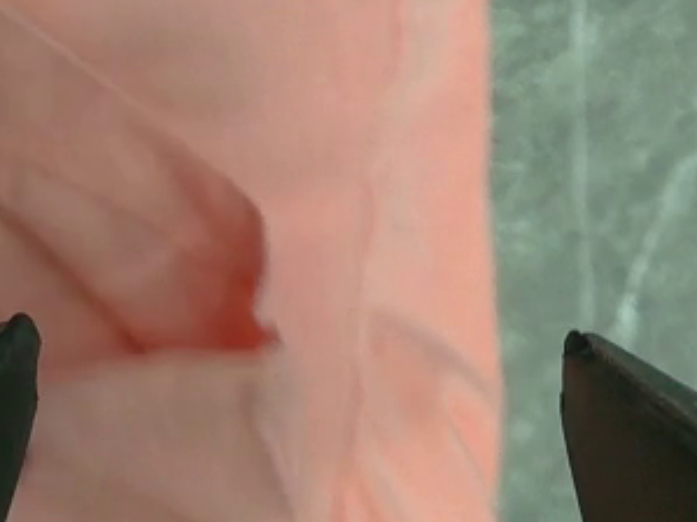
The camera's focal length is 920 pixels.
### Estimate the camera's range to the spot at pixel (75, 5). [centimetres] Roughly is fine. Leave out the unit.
21

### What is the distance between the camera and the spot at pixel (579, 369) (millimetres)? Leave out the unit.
140

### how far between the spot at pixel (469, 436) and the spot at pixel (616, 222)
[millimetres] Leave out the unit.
120

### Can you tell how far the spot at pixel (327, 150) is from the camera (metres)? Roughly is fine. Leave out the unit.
0.26

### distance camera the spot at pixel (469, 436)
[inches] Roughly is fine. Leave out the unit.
12

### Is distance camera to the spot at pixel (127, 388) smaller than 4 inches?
no

